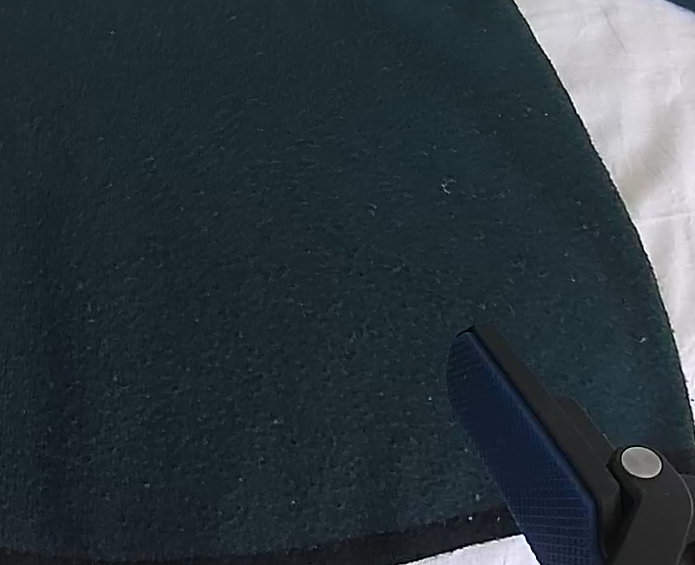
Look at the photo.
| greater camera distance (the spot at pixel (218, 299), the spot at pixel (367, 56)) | spot at pixel (367, 56) |
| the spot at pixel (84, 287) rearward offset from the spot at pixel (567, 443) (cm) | 10.1 |
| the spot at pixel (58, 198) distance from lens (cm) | 20.3 |
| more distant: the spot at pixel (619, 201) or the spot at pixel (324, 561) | spot at pixel (619, 201) |
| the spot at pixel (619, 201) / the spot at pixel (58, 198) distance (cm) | 23.0 |
